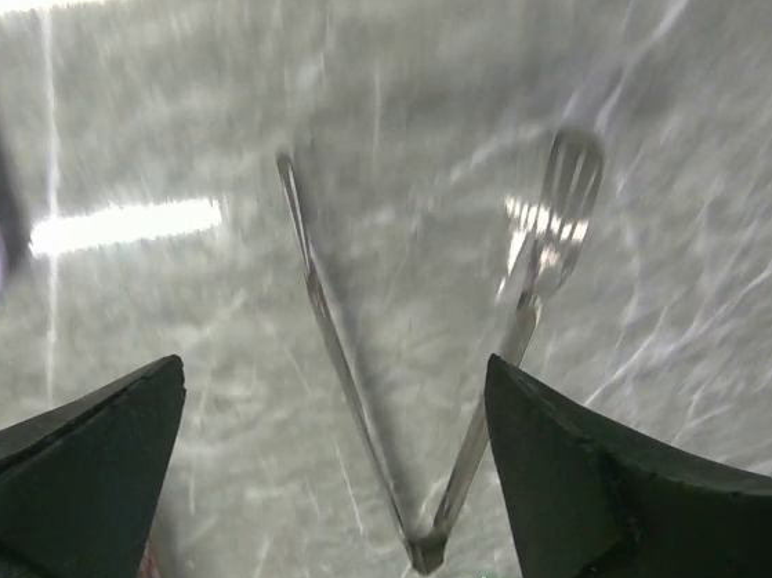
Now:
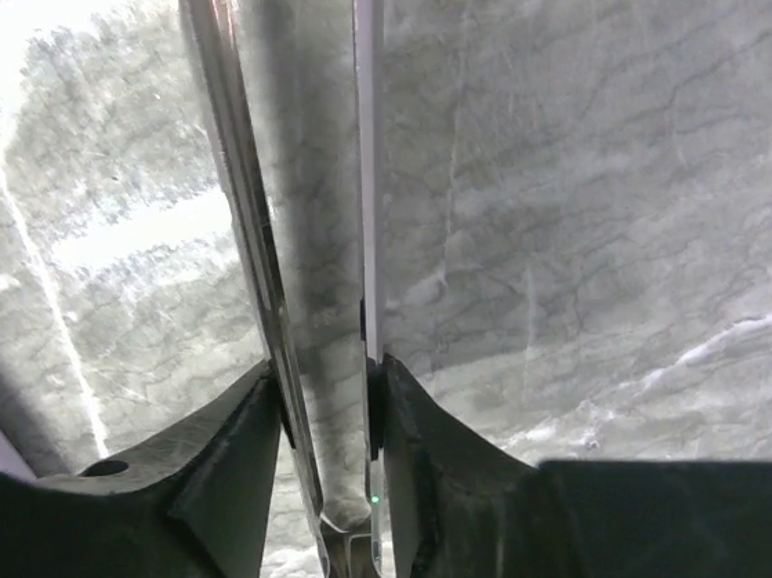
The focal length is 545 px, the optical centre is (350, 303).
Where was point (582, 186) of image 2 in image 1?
[408, 10]
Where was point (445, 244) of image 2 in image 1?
[325, 39]
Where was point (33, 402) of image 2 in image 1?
[7, 138]
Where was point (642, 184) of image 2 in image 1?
[443, 14]
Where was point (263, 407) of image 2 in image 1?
on the gripper
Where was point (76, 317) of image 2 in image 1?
[62, 60]
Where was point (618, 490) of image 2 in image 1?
on the gripper
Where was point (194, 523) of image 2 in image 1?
on the gripper
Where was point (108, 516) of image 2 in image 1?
on the gripper
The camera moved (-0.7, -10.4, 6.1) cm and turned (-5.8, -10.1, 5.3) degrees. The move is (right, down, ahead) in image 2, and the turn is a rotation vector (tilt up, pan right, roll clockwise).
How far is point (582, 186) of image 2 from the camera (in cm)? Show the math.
Same point in image 1: (408, 10)
Lens distortion: small
With the camera's turn undone = (408, 10) rotated by (5.8, 10.1, -5.3) degrees = (482, -86)
Shift in y = -86 - 186 = -272 px
Pixels from centre = -86 - 303 = -389 px
Depth = (focal length * move down - pixels from centre * move ahead) / shift = (545 * (-10.4) - (-389) * 6.1) / (-272) = (-5668 - (-2372.9)) / (-272) = -3295.1 / (-272) = 12.1 cm
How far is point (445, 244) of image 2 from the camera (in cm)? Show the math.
Same point in image 1: (325, 39)
Lens distortion: small
With the camera's turn undone = (325, 39) rotated by (5.8, 10.1, -5.3) degrees = (394, -35)
Shift in y = -35 - 244 = -279 px
Pixels from centre = -35 - 303 = -338 px
Depth = (focal length * move down - pixels from centre * move ahead) / shift = (545 * (-10.4) - (-338) * 6.1) / (-279) = (-5668 - (-2061.8)) / (-279) = -3606.2 / (-279) = 12.9 cm
